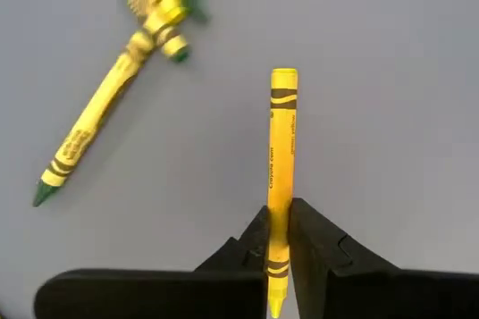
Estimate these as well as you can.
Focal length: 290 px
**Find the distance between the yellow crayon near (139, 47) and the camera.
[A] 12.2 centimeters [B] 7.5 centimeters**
A

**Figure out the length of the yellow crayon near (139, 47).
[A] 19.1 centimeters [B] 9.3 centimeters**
B

